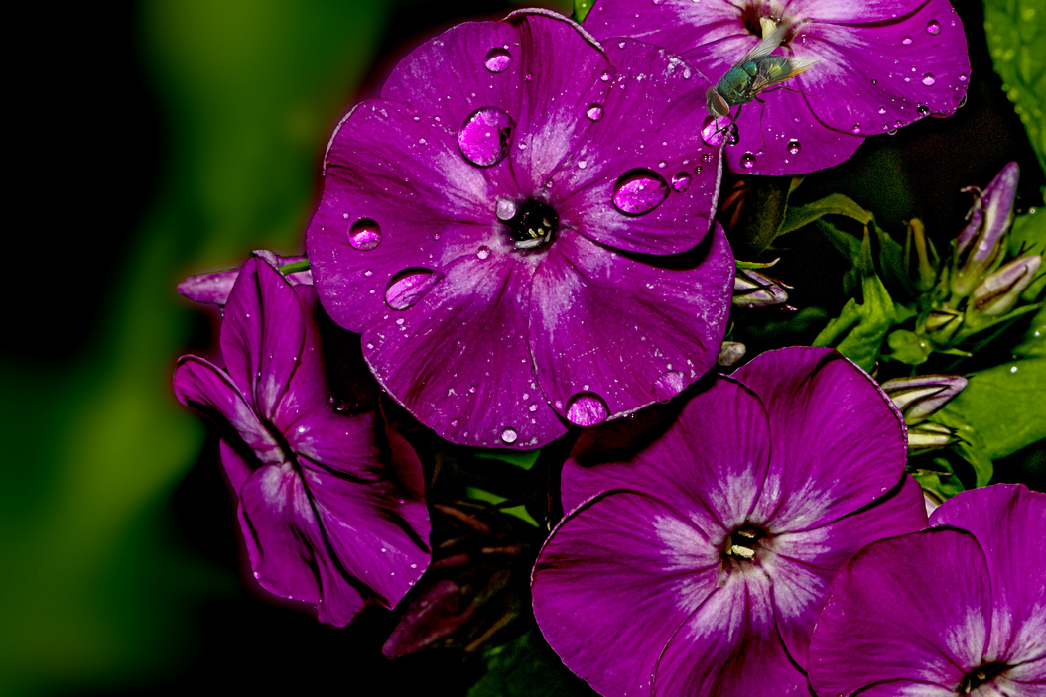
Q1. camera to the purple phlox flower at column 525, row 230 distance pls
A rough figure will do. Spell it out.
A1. seven centimetres

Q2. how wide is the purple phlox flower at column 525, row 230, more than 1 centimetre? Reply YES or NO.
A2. YES

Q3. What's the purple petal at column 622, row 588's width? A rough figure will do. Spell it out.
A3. one centimetre

